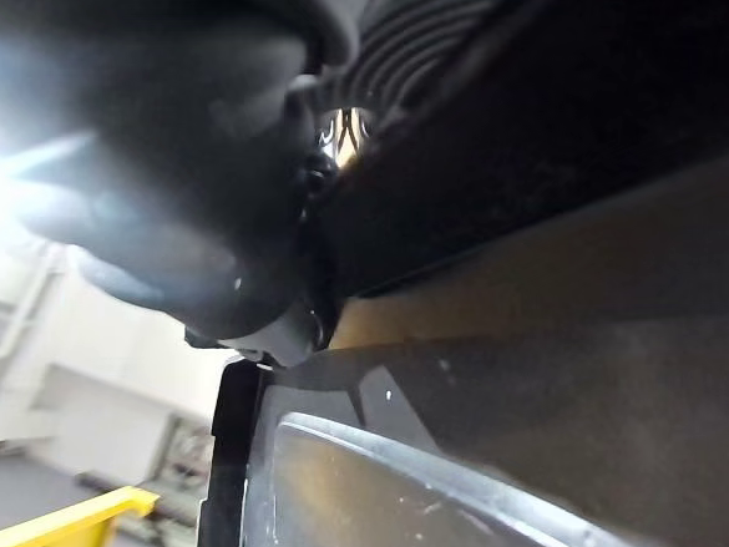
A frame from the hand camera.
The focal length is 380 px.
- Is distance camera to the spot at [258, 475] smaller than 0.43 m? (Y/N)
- Y.
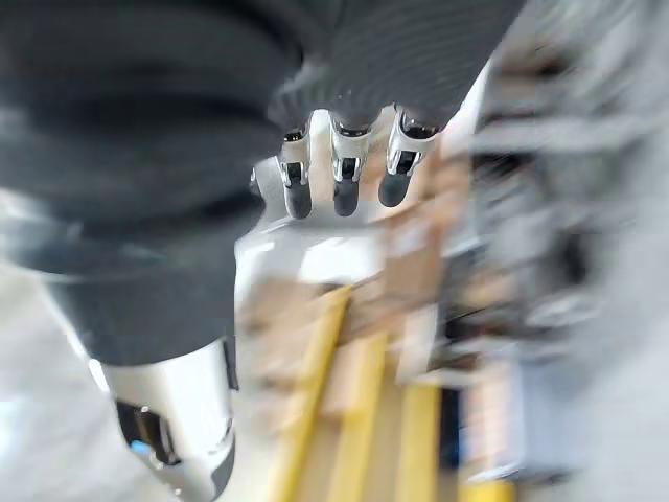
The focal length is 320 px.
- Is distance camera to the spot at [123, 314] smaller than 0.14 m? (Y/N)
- Y.
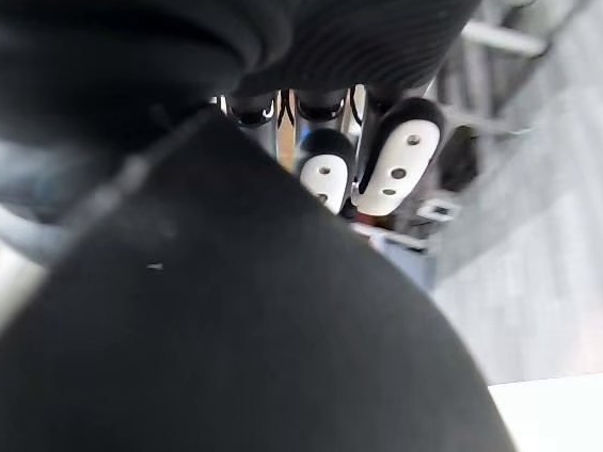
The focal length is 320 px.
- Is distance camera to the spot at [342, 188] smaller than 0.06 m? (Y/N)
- N.
